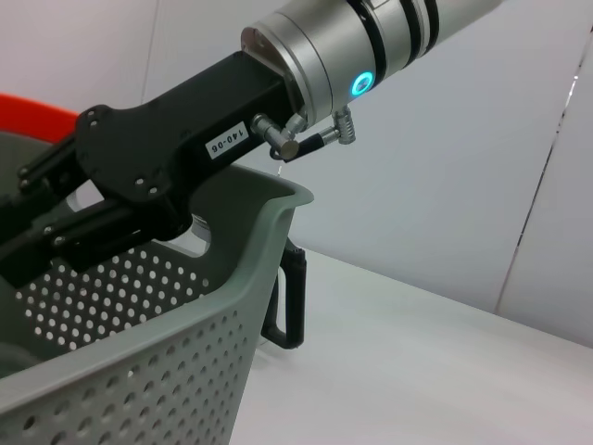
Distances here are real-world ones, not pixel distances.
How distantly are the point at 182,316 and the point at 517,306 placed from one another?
0.758 meters

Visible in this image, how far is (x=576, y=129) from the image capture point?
0.789m

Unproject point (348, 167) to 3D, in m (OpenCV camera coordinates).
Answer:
(0.093, -0.095, 0.904)

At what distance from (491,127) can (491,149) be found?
0.032m

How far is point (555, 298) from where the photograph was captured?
83.0 cm

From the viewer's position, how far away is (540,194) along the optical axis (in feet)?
2.677

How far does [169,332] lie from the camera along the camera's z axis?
0.185 meters

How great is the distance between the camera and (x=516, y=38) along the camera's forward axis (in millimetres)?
798

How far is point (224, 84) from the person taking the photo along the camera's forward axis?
256 mm

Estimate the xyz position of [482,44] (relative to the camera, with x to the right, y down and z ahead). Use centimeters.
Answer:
(27.3, -26.1, 81.4)

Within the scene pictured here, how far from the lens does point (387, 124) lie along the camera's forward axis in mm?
874

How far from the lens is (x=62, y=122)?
0.375 metres

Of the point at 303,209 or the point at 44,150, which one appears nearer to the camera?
the point at 44,150

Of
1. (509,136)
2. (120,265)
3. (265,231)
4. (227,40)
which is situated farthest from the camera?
(509,136)

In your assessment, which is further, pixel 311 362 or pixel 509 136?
pixel 509 136

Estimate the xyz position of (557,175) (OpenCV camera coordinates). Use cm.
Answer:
(37.6, -7.2, 80.5)

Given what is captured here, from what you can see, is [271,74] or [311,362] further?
[311,362]

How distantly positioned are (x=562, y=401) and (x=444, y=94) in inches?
17.98

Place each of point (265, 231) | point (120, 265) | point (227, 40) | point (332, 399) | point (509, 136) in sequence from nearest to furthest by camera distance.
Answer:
point (265, 231), point (120, 265), point (332, 399), point (227, 40), point (509, 136)

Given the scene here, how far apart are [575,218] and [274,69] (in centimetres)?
68.9

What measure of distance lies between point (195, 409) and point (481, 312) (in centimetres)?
65.4

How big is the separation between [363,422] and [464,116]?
0.534m

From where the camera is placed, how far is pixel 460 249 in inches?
34.04
